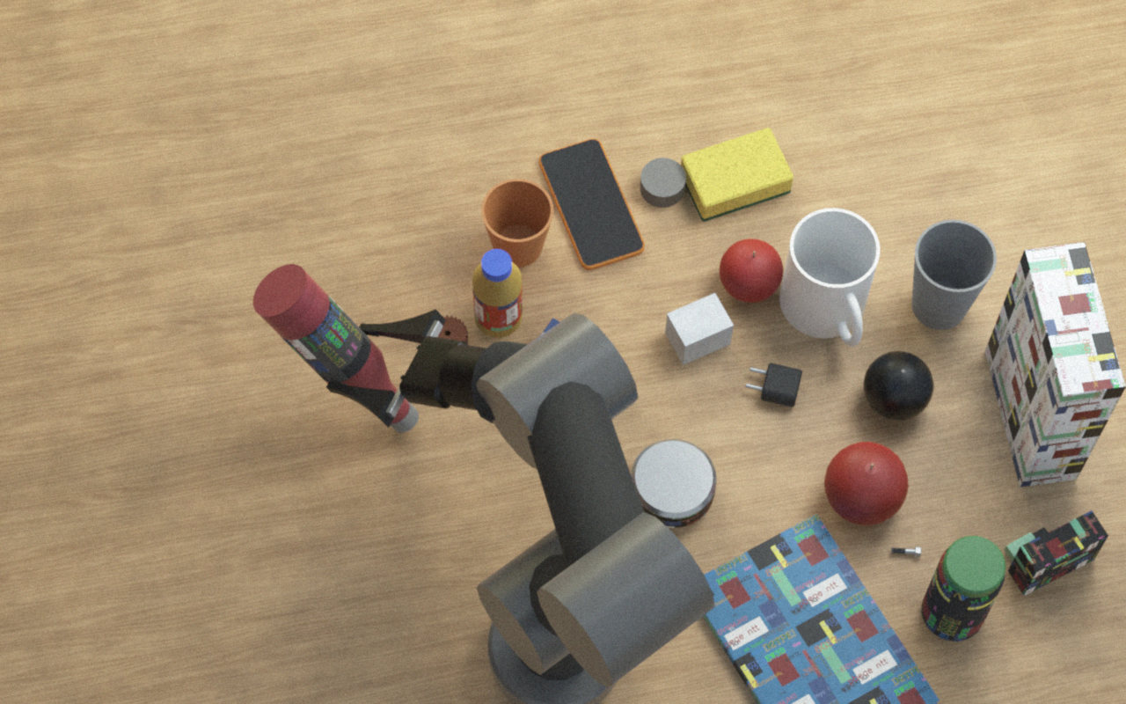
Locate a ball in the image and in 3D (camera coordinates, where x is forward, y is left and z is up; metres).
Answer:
[898,385], at (2.371, -0.333, -0.034)

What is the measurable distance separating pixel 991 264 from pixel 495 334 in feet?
1.666

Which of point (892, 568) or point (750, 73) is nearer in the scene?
point (892, 568)

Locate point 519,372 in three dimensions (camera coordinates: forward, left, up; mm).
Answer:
(2120, 39, -18)

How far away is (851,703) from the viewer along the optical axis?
228.5 cm

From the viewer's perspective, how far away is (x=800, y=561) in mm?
2347

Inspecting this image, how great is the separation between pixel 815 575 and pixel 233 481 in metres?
0.586

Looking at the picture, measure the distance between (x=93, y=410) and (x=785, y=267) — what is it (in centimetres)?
71.8

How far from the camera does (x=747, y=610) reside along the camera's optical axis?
7.628ft

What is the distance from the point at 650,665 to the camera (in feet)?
7.588

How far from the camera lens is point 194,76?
8.520 feet

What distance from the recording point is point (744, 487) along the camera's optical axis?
2.394 metres

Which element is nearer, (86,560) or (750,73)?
(86,560)

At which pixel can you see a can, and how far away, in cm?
[675, 481], 235.8 cm

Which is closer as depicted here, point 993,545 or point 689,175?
point 993,545

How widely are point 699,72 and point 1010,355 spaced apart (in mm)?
489

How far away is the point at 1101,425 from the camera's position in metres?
2.279

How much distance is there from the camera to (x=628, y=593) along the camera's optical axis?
6.296 feet

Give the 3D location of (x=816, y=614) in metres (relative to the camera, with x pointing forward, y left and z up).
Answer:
(2.324, -0.247, -0.255)
